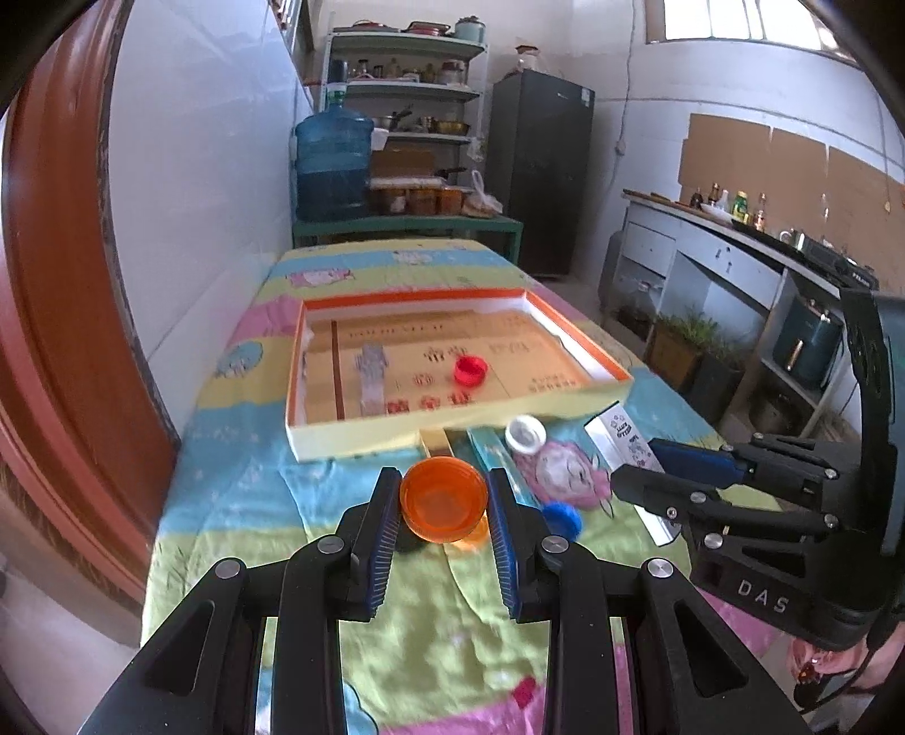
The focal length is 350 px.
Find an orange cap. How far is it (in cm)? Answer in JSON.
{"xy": [443, 499], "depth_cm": 11.7}
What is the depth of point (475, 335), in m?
0.40
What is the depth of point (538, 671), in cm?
12.9
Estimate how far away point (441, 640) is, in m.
0.14
